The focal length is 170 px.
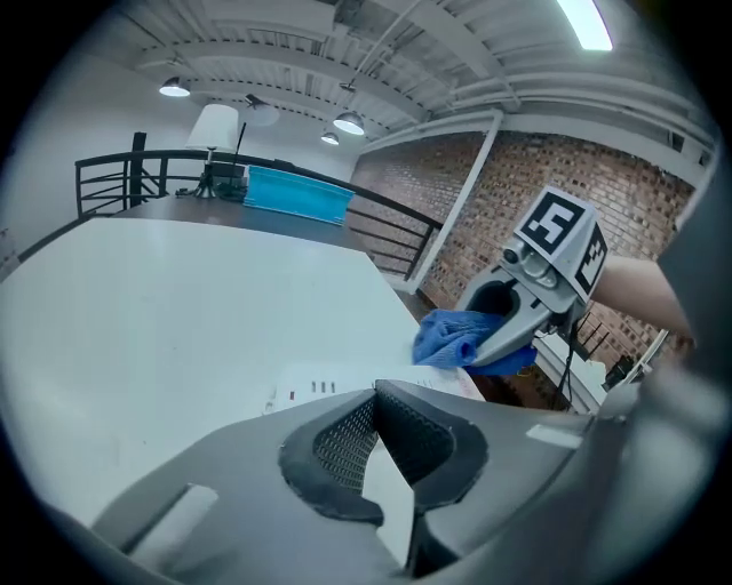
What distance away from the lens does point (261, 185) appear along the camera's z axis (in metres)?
0.493

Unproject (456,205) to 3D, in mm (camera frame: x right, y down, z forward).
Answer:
(990, -1004, 1708)

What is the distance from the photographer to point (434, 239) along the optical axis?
2.055m

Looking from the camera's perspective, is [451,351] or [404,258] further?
[404,258]

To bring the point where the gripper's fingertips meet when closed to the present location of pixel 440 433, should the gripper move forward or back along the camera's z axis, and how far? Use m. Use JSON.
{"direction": "back", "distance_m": 0.057}

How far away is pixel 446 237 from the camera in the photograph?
1877 millimetres

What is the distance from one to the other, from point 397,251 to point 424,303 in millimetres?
789

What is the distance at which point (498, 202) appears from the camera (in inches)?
52.77

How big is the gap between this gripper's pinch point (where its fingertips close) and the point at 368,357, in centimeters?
6.9

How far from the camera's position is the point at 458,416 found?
0.056m

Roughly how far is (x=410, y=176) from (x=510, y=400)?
329.5 centimetres

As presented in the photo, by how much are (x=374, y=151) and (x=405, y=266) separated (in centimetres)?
371.1

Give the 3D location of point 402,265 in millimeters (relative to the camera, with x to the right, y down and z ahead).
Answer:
(441, -377, 2289)

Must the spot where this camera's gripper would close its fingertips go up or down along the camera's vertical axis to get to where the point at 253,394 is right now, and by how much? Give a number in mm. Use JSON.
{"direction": "down", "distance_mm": 21}

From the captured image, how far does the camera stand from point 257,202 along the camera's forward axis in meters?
0.519

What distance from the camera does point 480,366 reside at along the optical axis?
157 mm

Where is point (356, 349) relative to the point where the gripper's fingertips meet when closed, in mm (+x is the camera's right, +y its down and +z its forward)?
(-22, 7, 70)

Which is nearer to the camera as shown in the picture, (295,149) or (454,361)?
(454,361)

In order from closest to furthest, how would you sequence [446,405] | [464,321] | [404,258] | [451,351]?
[446,405], [451,351], [464,321], [404,258]

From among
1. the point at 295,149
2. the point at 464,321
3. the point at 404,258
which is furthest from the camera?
the point at 295,149

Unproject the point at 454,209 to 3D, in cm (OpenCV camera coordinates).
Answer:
(97.1, -95.9, 173.8)

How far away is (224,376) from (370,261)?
1.241 feet

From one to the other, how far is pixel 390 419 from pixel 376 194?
1.741m

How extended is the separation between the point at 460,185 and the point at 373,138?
363.7 cm

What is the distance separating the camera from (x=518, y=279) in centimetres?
14.9

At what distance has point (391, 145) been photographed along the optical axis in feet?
10.156
